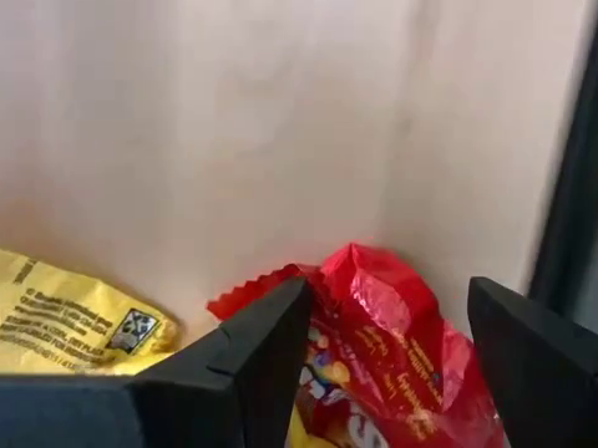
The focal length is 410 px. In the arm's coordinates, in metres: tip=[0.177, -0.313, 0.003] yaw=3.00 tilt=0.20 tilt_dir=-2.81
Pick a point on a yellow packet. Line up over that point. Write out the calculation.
Yellow packet: at (41, 325)
Spot straight below the gripper: (393, 297)
Gap right in the image ≈ -0.090 m
Gap up in the image ≈ -0.003 m
Image right, in the arm's axes = (cos(yaw), sin(yaw)) = (cos(3.00), sin(3.00)) = (-0.990, 0.141)
Image up, in the arm's axes = (-sin(yaw), cos(yaw)) = (-0.141, -0.990)
Move = gap right × image right + gap up × image up = -0.090 × (-0.990, 0.141) + (-0.003) × (-0.141, -0.990) = (0.090, -0.010) m
New position = tip + move = (0.177, -0.313) + (0.090, -0.010) = (0.267, -0.323) m
Length of the move = √(0.090² + (-0.010)²) = 0.091 m
Lined up before the move (within 0.02 m)? 0.091 ≥ 0.02, so no
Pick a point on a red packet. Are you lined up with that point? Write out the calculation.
Red packet: at (384, 336)
Spot straight below the gripper: (393, 297)
Gap right in the image ≈ -0.004 m
Gap up in the image ≈ -0.007 m
Image right, in the arm's axes = (cos(yaw), sin(yaw)) = (cos(3.00), sin(3.00)) = (-0.990, 0.141)
Image up, in the arm's axes = (-sin(yaw), cos(yaw)) = (-0.141, -0.990)
Move = gap right × image right + gap up × image up = -0.004 × (-0.990, 0.141) + (-0.007) × (-0.141, -0.990) = (0.005, 0.006) m
New position = tip + move = (0.177, -0.313) + (0.005, 0.006) = (0.182, -0.307) m
Length of the move = √(0.005² + 0.006²) = 0.008 m
Lined up (within 0.02 m)? 0.008 < 0.02, so yes
